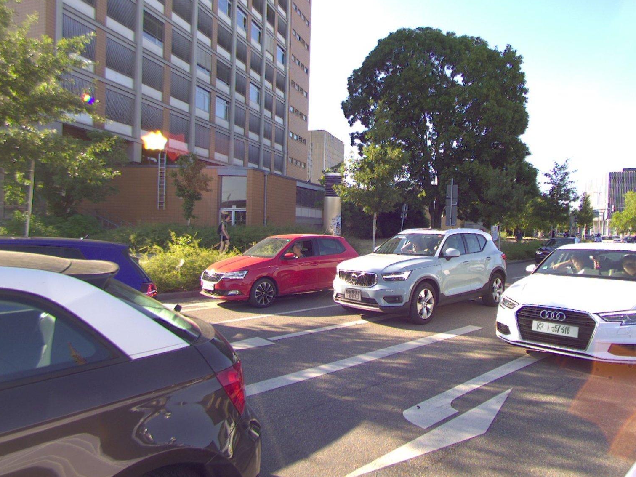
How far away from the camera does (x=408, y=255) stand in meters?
7.44

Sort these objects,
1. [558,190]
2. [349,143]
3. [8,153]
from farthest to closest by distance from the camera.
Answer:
[558,190], [349,143], [8,153]

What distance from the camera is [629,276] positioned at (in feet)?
16.1

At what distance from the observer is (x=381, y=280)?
22.6 feet

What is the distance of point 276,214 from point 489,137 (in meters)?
17.4

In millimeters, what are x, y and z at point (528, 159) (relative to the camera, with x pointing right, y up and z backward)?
(18572, 6653, -35958)

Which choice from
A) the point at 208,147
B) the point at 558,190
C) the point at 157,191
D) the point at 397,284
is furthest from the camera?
the point at 208,147

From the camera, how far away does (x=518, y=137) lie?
31.7 meters

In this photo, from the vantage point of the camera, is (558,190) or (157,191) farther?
(558,190)

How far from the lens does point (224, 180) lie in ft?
94.7

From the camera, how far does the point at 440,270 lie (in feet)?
24.1

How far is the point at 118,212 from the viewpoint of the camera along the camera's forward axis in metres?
29.9

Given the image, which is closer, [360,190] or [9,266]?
[9,266]

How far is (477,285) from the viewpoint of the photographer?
817 centimetres

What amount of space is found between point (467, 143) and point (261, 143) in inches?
1075

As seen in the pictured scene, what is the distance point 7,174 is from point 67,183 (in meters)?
3.63

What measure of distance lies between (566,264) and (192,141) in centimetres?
3799

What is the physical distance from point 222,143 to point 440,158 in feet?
77.3

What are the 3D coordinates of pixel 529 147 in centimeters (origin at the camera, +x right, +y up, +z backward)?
(1734, 711, -3335)

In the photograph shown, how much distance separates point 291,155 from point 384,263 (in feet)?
183

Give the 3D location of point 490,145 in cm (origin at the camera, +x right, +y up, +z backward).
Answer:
(1348, 701, -3201)

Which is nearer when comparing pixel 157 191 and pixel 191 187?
pixel 191 187

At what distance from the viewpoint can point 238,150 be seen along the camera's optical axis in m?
48.0
